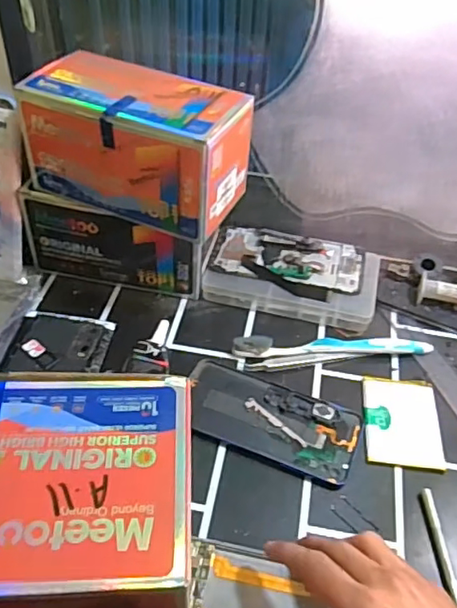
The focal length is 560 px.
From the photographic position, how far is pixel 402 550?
1.309 feet

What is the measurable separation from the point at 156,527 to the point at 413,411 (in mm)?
319

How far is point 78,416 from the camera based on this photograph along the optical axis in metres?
0.253

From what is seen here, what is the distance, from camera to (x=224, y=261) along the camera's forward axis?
1.893ft

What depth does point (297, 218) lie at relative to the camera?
23.86 inches

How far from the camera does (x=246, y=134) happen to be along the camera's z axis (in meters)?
0.492

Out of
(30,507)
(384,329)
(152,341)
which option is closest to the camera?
(30,507)

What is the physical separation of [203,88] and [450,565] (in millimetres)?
417

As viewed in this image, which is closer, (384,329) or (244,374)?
(244,374)

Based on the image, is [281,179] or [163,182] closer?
[163,182]

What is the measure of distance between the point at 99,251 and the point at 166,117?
6.43 inches

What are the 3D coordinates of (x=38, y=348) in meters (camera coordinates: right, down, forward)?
(-0.170, 0.039, 0.503)

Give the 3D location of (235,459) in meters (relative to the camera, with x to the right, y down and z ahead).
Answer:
(0.005, 0.123, 0.444)

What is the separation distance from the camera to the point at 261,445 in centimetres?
45.2

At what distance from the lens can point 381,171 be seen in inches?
21.73

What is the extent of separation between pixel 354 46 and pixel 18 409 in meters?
0.411

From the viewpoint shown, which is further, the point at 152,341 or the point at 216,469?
the point at 152,341

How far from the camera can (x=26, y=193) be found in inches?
21.12

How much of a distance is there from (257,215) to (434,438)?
29.7 cm

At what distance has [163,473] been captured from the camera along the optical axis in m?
0.237

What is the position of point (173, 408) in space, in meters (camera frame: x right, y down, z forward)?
(-0.025, 0.048, 0.258)

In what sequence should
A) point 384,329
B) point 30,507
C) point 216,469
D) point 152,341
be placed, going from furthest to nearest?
1. point 384,329
2. point 152,341
3. point 216,469
4. point 30,507

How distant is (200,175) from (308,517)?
27.3cm
